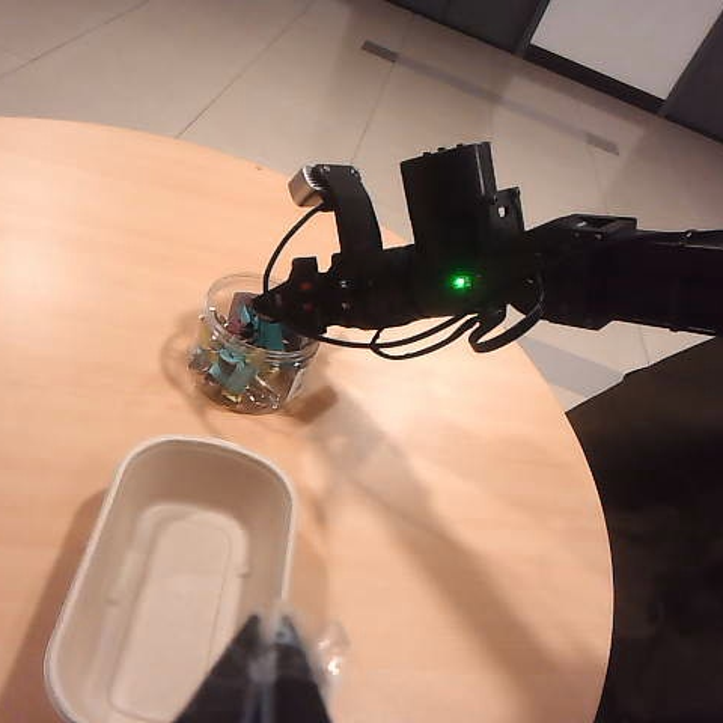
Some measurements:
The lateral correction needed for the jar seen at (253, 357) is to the left.
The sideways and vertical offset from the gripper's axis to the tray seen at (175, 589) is 9 cm to the left and 24 cm down.
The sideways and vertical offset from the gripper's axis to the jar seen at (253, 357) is 5 cm to the left and 16 cm down.
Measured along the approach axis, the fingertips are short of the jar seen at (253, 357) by 38 cm.
